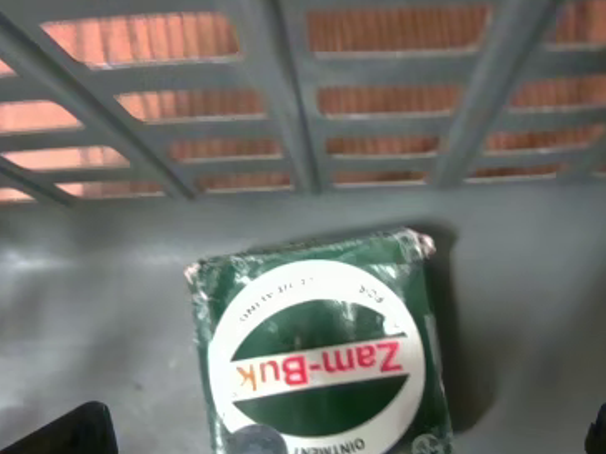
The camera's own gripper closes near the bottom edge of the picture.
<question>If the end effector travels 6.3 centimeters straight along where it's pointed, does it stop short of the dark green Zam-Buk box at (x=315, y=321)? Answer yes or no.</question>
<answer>no</answer>
